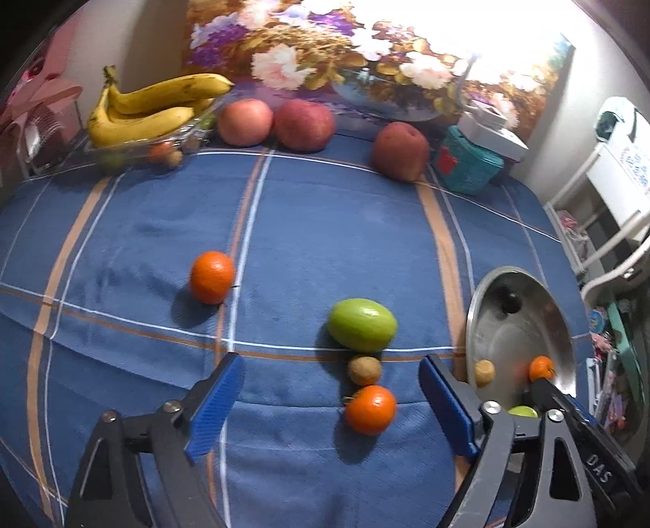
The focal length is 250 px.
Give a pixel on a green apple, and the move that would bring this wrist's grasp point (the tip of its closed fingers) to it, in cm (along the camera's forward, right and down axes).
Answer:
(362, 330), offset (3.7, 2.3, -0.4)

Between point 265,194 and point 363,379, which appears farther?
point 265,194

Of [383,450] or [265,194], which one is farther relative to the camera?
[265,194]

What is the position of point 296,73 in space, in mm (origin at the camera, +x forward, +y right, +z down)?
(245, -43, -286)

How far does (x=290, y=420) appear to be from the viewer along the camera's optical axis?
0.512ft

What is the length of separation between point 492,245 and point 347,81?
0.989 feet

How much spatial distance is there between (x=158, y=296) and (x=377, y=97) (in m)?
0.363

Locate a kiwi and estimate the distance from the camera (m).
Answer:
[364, 370], 0.163 m

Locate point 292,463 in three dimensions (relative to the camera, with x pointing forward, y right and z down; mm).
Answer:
(142, -26, 125)

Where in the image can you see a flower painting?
(365, 53)

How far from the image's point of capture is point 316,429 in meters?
0.157

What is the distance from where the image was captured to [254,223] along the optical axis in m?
0.221

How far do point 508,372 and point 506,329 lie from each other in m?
0.052

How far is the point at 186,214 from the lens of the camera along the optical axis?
211 mm

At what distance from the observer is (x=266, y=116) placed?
24.9 cm

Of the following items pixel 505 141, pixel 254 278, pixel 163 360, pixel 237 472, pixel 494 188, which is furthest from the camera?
pixel 494 188

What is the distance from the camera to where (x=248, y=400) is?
0.157 meters

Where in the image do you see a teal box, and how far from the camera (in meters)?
(466, 161), 0.273 meters

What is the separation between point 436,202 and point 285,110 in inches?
8.81

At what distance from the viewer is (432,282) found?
231 millimetres

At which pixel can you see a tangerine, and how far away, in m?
(371,409), 0.144 m

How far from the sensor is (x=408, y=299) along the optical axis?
0.217 metres
